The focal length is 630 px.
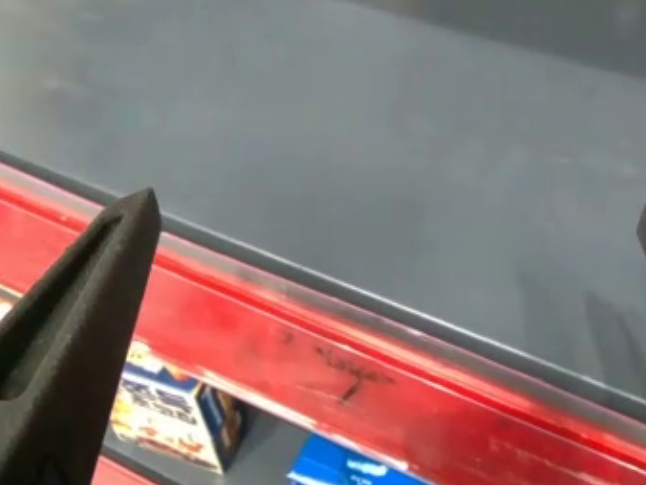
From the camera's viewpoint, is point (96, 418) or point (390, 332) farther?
point (390, 332)

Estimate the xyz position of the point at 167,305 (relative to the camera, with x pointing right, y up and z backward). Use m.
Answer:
(-0.048, -0.020, -0.200)

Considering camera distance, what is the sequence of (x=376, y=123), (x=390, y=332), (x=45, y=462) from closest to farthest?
(x=45, y=462) < (x=390, y=332) < (x=376, y=123)

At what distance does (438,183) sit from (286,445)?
0.392 metres

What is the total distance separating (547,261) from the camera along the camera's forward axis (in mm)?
186

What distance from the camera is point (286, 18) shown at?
260mm

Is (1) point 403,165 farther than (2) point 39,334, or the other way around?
(1) point 403,165

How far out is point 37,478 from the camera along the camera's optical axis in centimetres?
7.6

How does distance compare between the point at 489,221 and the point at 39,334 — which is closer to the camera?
the point at 39,334

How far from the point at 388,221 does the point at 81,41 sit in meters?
0.149

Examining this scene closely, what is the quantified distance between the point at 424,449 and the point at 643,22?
20.2 centimetres

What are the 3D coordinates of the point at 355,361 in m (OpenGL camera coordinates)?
(0.010, -0.034, -0.178)

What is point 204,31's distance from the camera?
0.837 feet

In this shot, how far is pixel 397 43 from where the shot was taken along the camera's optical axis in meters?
0.249

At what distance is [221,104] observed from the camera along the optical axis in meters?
0.230

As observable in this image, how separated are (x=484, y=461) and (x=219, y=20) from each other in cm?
19.7

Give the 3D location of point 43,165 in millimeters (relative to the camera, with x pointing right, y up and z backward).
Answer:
(-93, 26, -213)

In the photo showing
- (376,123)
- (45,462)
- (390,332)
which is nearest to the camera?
(45,462)

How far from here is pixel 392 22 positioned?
0.844 ft

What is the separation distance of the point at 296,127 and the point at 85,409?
14.9 cm

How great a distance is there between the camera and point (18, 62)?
24.6 centimetres

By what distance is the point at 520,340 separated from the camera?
0.562 feet
